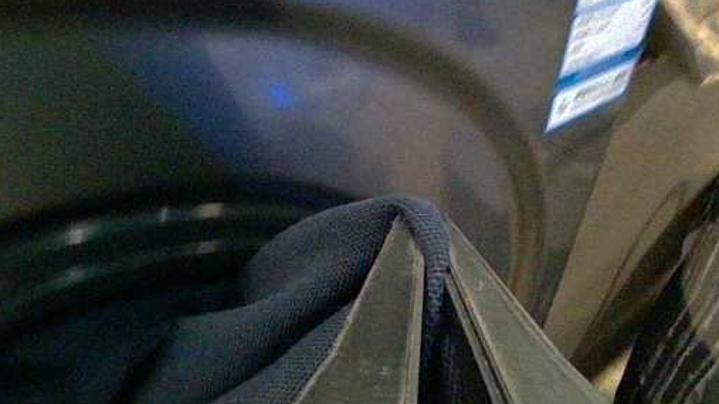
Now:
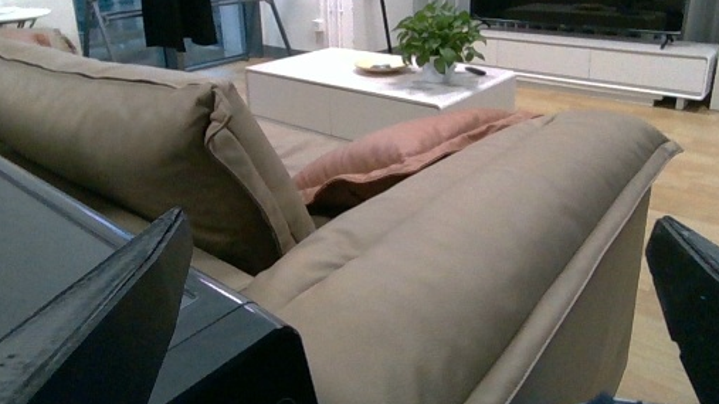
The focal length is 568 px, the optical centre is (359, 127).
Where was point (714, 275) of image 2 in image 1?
on the gripper
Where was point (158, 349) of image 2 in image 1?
on the gripper
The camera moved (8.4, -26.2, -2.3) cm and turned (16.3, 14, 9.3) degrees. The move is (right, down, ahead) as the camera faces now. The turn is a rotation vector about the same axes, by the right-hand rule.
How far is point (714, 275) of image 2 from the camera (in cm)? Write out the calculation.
Same point in image 1: it moves with the camera, so can't triangulate
Depth ≈ 8.2 cm
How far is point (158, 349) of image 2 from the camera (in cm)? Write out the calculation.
Same point in image 1: it moves with the camera, so can't triangulate
Depth ≈ 8.9 cm
